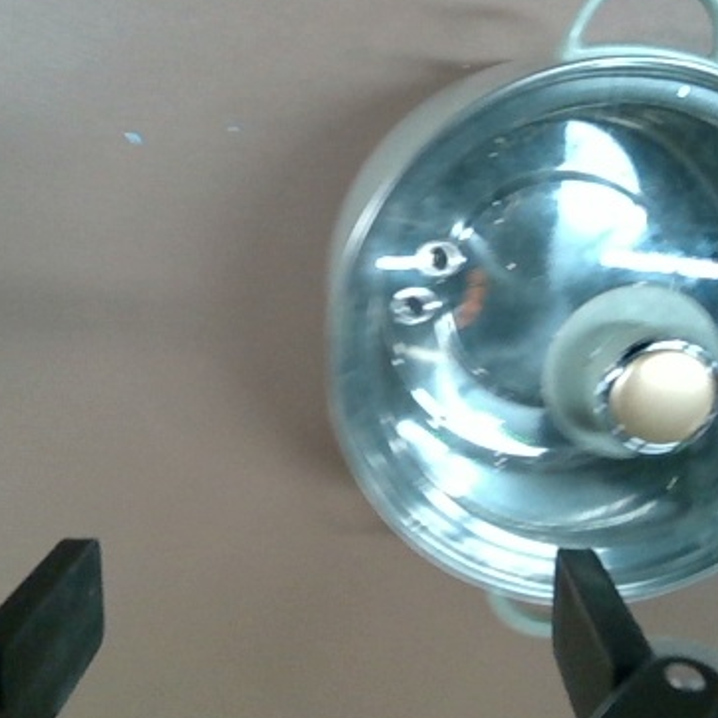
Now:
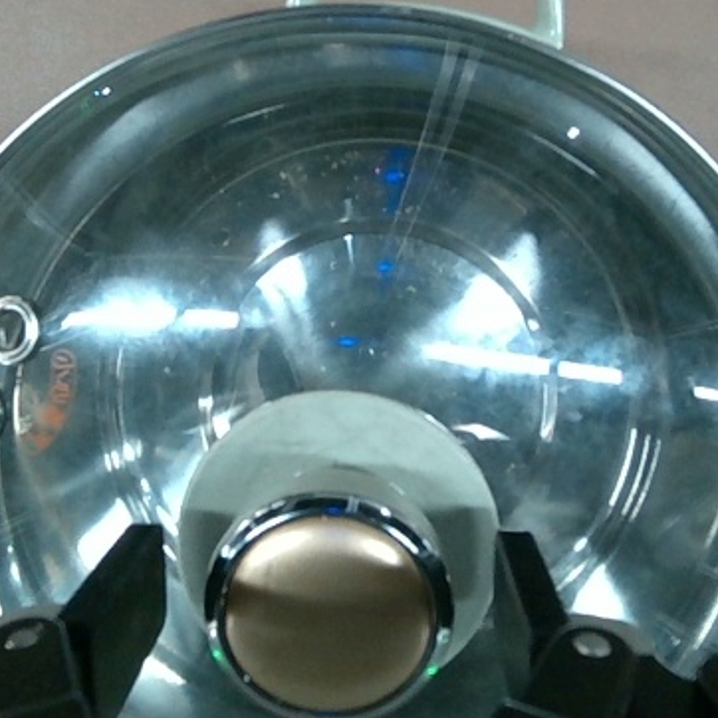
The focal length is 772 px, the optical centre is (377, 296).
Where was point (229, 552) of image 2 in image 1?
[617, 366]
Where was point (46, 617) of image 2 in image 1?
on the gripper
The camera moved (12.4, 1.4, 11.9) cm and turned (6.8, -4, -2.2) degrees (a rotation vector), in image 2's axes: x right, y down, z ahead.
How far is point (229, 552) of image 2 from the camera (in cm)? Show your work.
In image 1: (617, 366)
Lens distortion: small
Without the rotation = (617, 366) rotated by (-6.8, 4, 2.2) degrees = (678, 474)
Parallax in x = 678 - 229 = 449 px
Pixels from centre = 678 - 377 = 301 px
Depth = (focal length × move right - pixels from centre × move ahead) / parallax = (772 × 12.4 - 301 × 11.9) / 449 = (9572.8 - 3581.9) / 449 = 5990.9 / 449 = 13.3 cm
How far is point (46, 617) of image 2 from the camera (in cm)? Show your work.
In image 1: it moves with the camera, so can't triangulate
Estimated depth ≈ 11.7 cm
